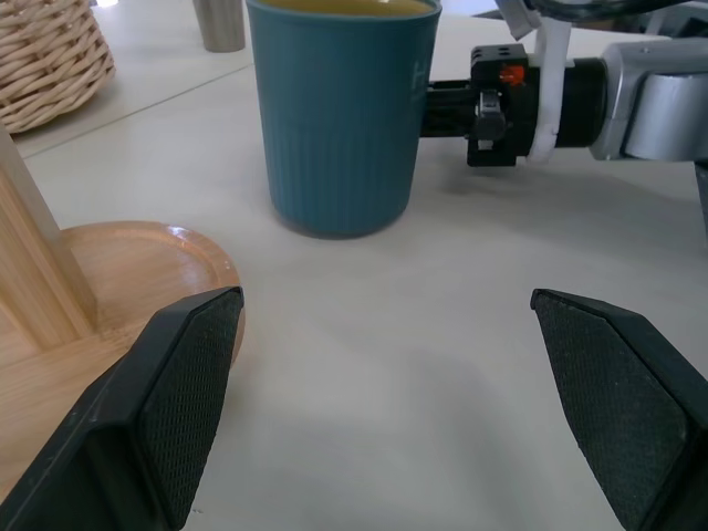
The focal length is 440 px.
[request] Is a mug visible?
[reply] yes
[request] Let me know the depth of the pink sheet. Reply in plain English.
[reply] This photo doesn't show any pink sheet.
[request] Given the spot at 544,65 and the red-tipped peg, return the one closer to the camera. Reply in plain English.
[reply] I can't tell, because I don't see any red-tipped peg.
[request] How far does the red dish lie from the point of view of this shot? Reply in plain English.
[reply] I don't see a red dish.
